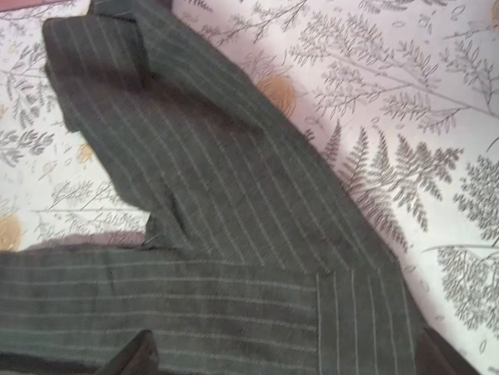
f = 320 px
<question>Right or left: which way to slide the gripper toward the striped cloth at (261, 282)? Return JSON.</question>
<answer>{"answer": "left"}</answer>
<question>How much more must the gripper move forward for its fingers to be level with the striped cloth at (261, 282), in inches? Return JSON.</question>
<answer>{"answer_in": 4.3}</answer>
